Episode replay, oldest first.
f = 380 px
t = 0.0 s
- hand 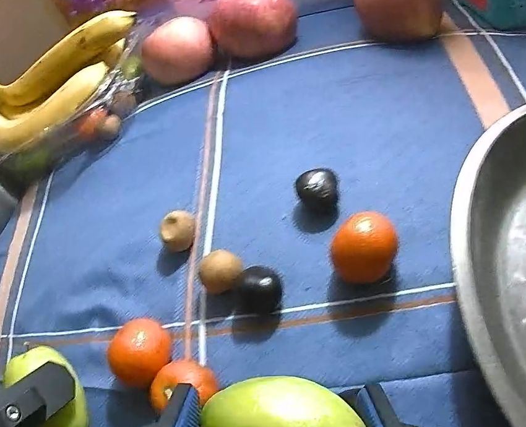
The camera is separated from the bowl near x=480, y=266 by 6.3 inches.
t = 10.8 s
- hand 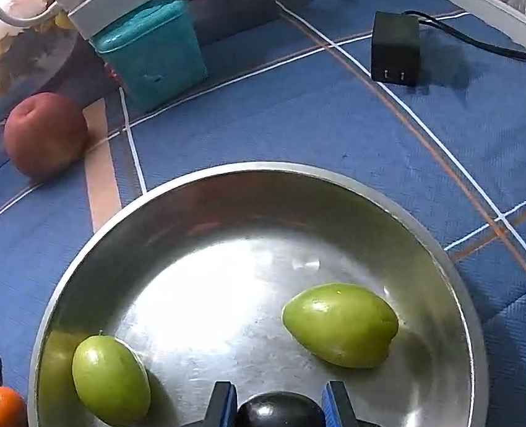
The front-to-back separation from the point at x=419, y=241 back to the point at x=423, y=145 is 2.9 inches.
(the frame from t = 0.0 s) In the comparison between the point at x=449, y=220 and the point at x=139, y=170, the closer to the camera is the point at x=449, y=220.
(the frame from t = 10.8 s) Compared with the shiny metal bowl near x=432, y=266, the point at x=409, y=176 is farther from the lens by 2.7 inches.
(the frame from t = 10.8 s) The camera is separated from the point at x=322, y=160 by 10.0 inches.
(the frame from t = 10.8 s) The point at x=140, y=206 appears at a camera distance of 8.7 inches.
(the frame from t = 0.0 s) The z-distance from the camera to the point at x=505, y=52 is 10.1 inches.
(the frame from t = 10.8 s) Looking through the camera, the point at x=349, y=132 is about 10.4 inches away.
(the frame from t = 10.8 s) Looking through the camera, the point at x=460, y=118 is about 10.1 inches away.
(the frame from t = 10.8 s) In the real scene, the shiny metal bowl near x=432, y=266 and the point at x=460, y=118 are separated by 6.0 inches, point to point.
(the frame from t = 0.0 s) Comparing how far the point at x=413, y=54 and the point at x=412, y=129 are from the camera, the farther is the point at x=413, y=54.
